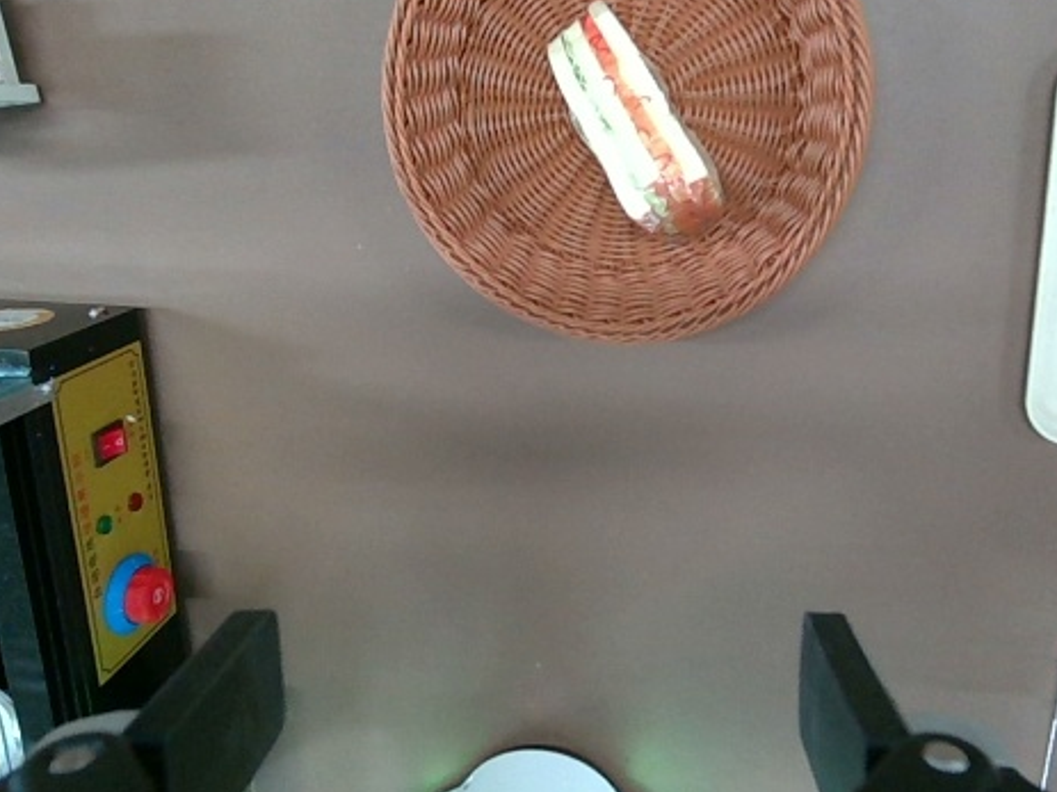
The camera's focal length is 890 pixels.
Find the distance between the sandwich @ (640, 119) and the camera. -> around 486 mm
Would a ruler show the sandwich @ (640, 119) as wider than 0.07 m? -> no
